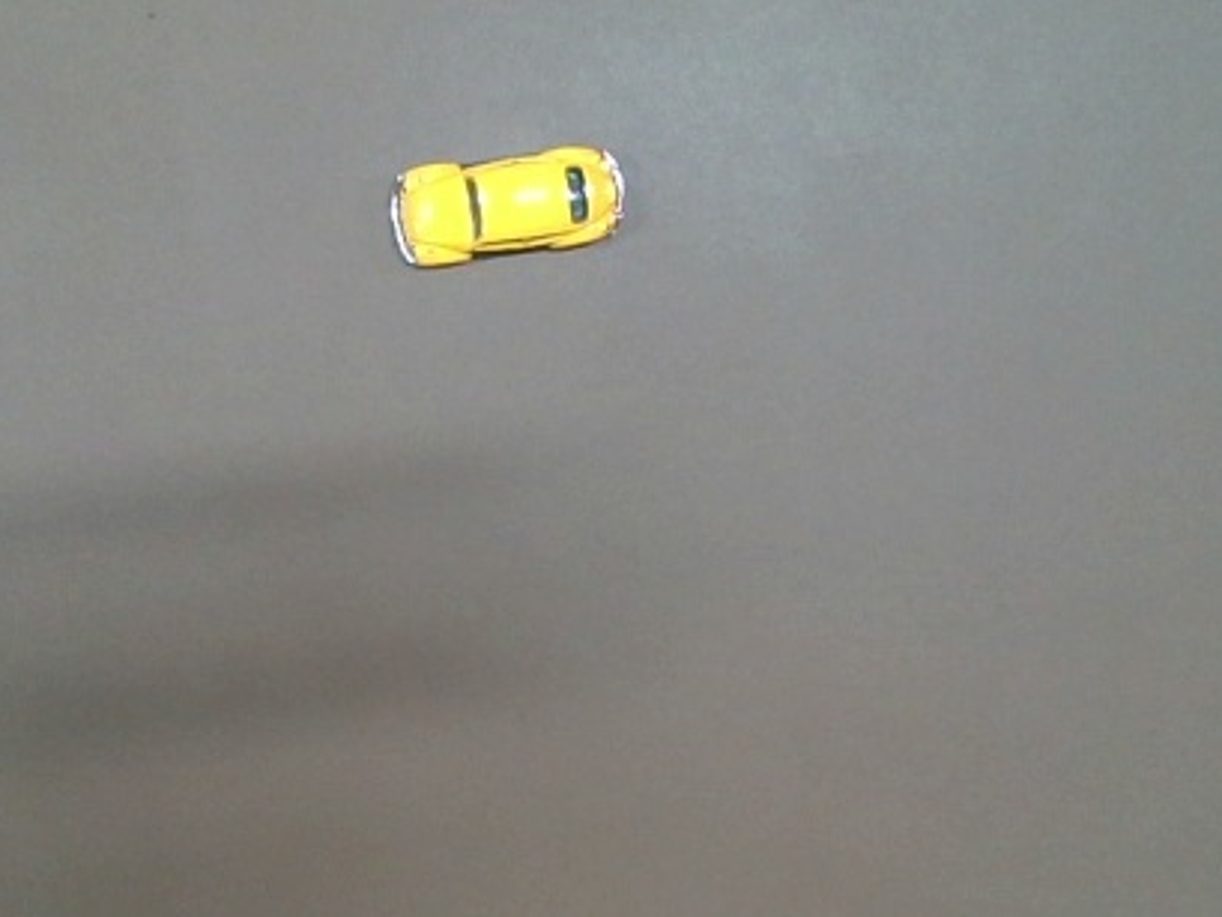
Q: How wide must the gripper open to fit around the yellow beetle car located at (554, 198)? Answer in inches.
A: 1.7in
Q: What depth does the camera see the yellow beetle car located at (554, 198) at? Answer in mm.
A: 561mm
